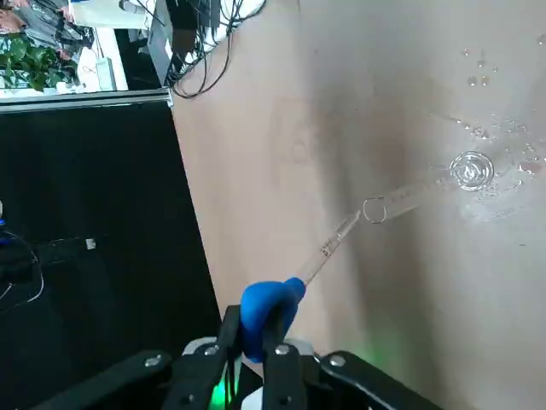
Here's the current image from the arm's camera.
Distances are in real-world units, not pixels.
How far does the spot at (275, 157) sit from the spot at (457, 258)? 19.7 inches
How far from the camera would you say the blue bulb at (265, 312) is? 5.4 inches
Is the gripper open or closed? The gripper is closed on the blue rubber bulb.
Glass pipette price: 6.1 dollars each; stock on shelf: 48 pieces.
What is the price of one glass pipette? 6.1 dollars
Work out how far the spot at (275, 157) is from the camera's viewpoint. 34.8 inches
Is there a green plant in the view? Yes, at the top left.
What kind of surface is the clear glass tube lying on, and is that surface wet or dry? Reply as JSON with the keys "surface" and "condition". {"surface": "smooth, pale tabletop", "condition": "wet in places"}
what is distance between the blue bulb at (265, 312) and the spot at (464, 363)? 24.0 inches
